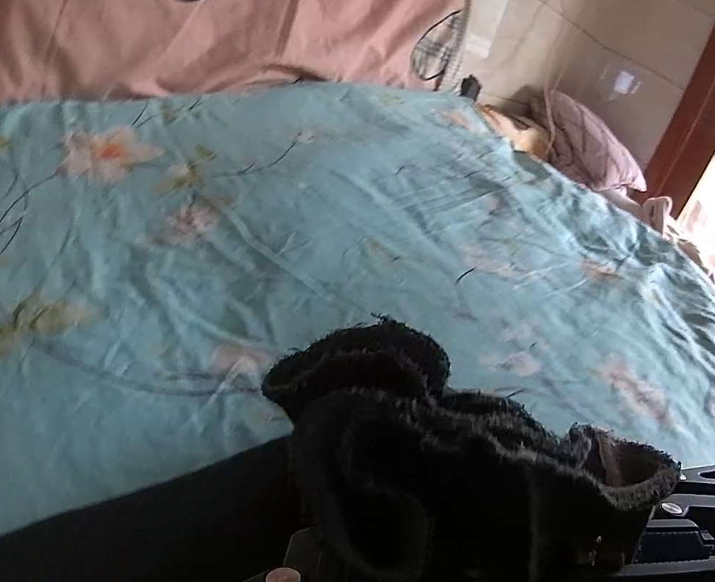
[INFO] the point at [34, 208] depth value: 30.6 cm
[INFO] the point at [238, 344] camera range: 26.0 cm
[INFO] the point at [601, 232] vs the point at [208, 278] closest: the point at [208, 278]
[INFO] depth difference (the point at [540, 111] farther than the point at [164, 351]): 118.4 cm
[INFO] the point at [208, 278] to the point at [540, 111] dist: 150.3 cm
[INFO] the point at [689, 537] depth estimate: 7.6 cm
